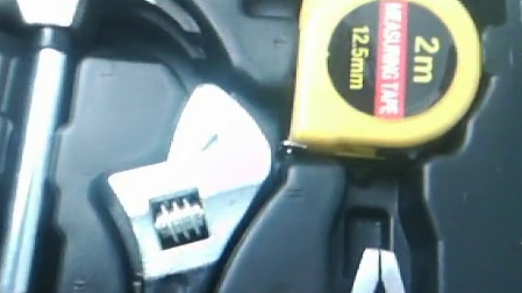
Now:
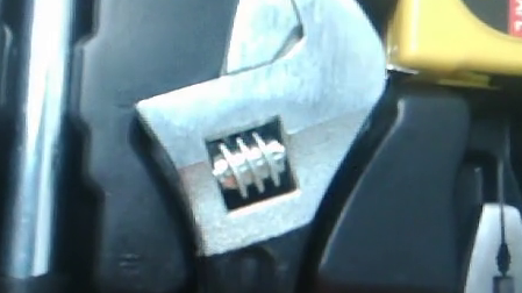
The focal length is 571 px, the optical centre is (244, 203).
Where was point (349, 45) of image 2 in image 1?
[247, 141]
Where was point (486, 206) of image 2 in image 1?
[367, 250]
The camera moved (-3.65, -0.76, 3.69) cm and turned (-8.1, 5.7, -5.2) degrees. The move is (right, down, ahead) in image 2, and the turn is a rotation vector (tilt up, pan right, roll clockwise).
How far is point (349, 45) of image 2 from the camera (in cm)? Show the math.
In image 1: (247, 141)
Lens distortion: small
With the camera's turn undone = (247, 141) rotated by (8.1, -5.7, 5.2) degrees = (199, 55)
Shift in x = 199 - 349 = -150 px
Pixels from centre = 199 - 244 = -45 px
Depth = (focal length * move right - pixels from centre * move ahead) / shift = (571 * (-3.65) - (-45) * 3.69) / (-150) = (-2084.15 - (-166.05)) / (-150) = -1918.1 / (-150) = 12.8 cm
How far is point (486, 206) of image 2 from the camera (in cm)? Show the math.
In image 1: (367, 250)
Lens distortion: small
With the camera's turn undone = (367, 250) rotated by (8.1, -5.7, 5.2) degrees = (307, 177)
Shift in x = 307 - 486 = -179 px
Pixels from centre = 307 - 244 = 63 px
Depth = (focal length * move right - pixels from centre * move ahead) / shift = (571 * (-3.65) - 63 * 3.69) / (-179) = (-2084.15 - 232.47) / (-179) = -2316.62 / (-179) = 12.9 cm
